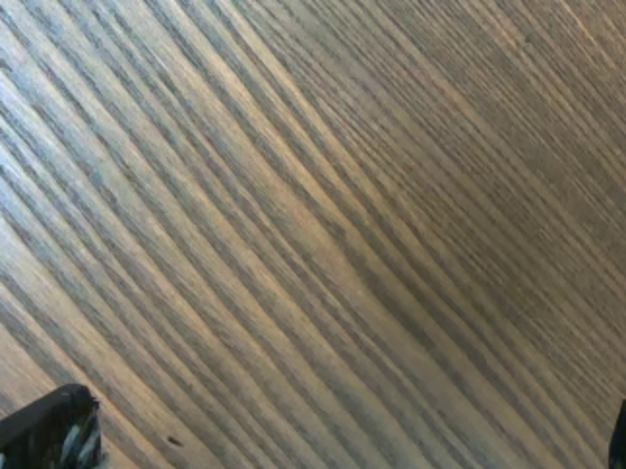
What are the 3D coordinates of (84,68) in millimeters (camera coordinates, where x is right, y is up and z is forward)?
(-55, 40, 156)

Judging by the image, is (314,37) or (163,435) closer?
(314,37)

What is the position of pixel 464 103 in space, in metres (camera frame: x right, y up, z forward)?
(0.039, 0.034, 0.159)

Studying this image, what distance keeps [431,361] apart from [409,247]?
0.034 metres

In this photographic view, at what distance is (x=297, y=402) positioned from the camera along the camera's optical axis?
178 mm

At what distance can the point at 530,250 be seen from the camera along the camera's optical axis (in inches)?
6.66

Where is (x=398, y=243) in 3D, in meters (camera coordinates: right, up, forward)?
(0.023, -0.002, 0.168)

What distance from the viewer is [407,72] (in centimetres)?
15.7

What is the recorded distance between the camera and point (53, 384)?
6.92 inches

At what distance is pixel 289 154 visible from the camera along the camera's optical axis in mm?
162

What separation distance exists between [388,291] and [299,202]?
1.36 inches

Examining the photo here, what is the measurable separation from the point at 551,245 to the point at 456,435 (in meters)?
0.061

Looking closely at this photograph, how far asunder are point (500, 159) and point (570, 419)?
0.266 feet

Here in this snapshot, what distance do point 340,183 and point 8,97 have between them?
0.274ft

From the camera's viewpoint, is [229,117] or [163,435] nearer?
[229,117]

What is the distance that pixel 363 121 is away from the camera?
160 mm

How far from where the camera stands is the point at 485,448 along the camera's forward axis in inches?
7.22

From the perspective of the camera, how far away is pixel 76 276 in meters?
0.168

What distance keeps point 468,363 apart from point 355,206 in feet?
0.183

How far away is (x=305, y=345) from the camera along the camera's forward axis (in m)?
0.174
